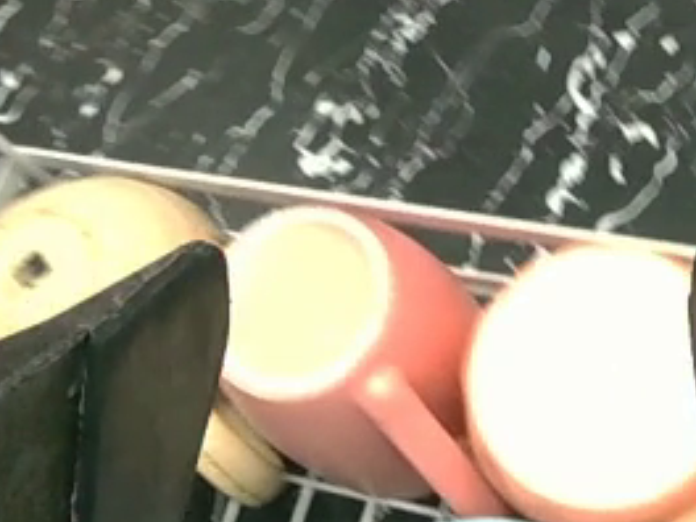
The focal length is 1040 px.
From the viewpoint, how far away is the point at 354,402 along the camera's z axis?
0.974 ft

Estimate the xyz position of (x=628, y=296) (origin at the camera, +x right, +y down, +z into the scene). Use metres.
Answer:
(0.078, 0.010, 0.284)

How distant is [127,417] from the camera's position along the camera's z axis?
0.122m

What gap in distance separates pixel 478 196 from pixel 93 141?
0.206 meters

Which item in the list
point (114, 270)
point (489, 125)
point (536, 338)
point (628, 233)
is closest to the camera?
point (536, 338)

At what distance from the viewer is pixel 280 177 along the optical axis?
1.644 ft

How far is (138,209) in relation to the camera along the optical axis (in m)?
0.367

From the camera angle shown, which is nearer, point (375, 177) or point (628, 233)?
point (628, 233)

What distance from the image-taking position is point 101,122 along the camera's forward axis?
0.550 meters

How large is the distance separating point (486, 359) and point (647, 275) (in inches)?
2.00

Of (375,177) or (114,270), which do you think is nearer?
(114,270)

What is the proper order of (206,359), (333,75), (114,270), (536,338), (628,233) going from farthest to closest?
(333,75), (628,233), (114,270), (536,338), (206,359)

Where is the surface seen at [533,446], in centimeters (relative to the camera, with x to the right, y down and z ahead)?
(5.0, 4.9, 28.0)

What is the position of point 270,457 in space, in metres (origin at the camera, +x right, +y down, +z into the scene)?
(-0.024, 0.064, 0.358)

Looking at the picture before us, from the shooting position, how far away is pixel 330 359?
0.966 feet

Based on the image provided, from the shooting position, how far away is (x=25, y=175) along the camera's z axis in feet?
1.388

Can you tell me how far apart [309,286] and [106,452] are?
190 mm

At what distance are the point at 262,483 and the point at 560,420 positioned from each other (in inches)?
4.66

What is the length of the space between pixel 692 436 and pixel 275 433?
12.5cm

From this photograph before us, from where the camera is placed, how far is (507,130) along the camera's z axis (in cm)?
47.0

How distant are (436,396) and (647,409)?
6.3 cm

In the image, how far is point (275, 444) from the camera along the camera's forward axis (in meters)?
0.339
